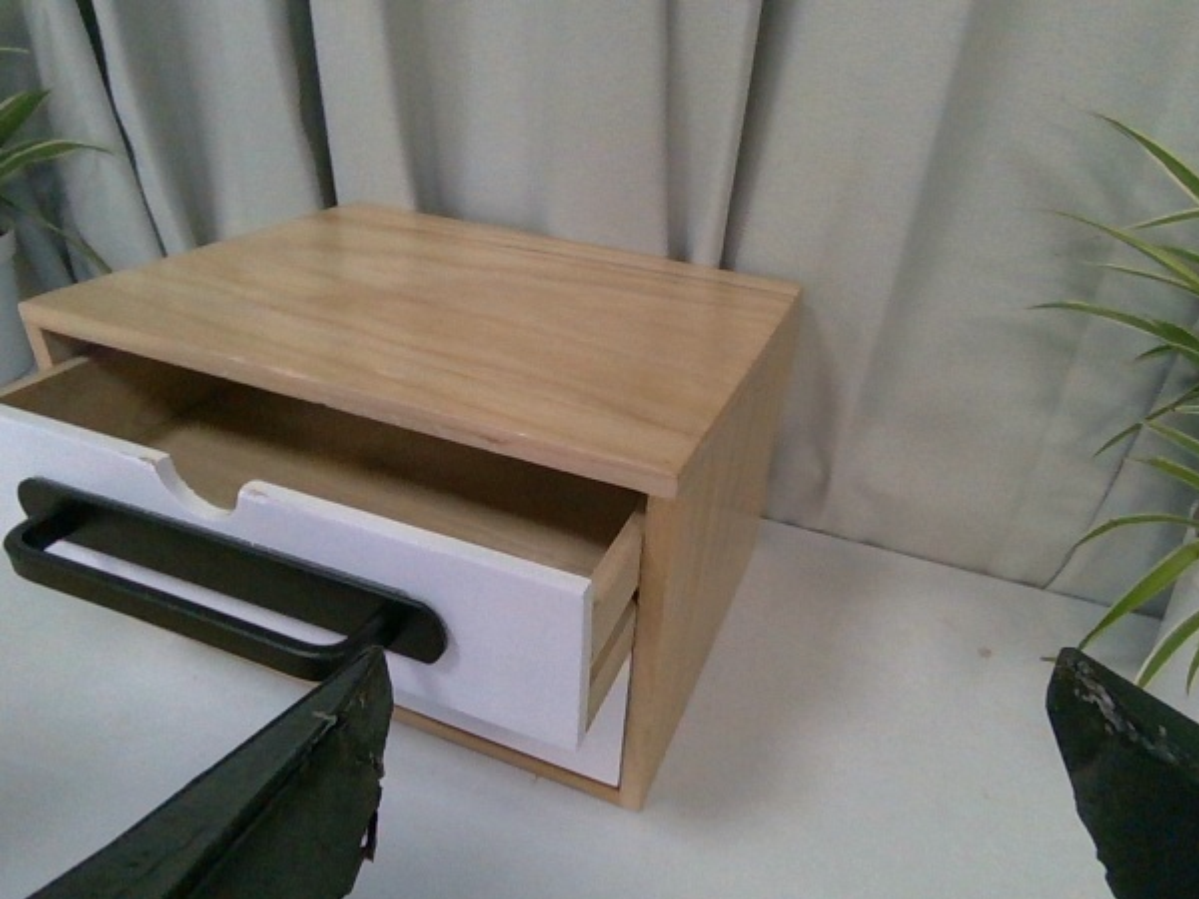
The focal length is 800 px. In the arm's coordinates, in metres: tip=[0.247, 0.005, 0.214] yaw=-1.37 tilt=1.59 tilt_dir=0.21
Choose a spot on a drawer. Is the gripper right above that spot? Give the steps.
Drawer: pixel (544, 618)
Going straight down, the gripper lands: below the picture
Gap right in the picture ≈ -0.035 m
Gap up in the picture ≈ 0.139 m
Picture right, in the arm's axes = (cos(yaw), sin(yaw)) = (cos(-1.37), sin(-1.37)) = (0.199, -0.980)
Picture up, in the arm's axes = (-sin(yaw), cos(yaw)) = (0.980, 0.199)
Move = gap right * picture right + gap up * picture up = -0.035 * (0.199, -0.980) + 0.139 * (0.980, 0.199) = (0.129, 0.062) m
Goal = tip + move = (0.247, 0.005) + (0.129, 0.062) = (0.376, 0.067) m
Length of the move = sqrt(0.129^2 + 0.062^2) = 0.143 m
Lined up (within 0.02 m)? 0.143 >= 0.02, so no
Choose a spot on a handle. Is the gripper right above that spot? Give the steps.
Handle: pixel (370, 614)
Going straight down, the gripper lands: below the picture
Gap right in the picture ≈ -0.101 m
Gap up in the picture ≈ 0.155 m
Picture right, in the arm's axes = (cos(yaw), sin(yaw)) = (cos(-1.37), sin(-1.37)) = (0.199, -0.980)
Picture up, in the arm's axes = (-sin(yaw), cos(yaw)) = (0.980, 0.199)
Move = gap right * picture right + gap up * picture up = -0.101 * (0.199, -0.980) + 0.155 * (0.980, 0.199) = (0.132, 0.130) m
Goal = tip + move = (0.247, 0.005) + (0.132, 0.130) = (0.379, 0.135) m
Length of the move = sqrt(0.132^2 + 0.130^2) = 0.185 m
Lined up (within 0.02 m)? 0.185 >= 0.02, so no
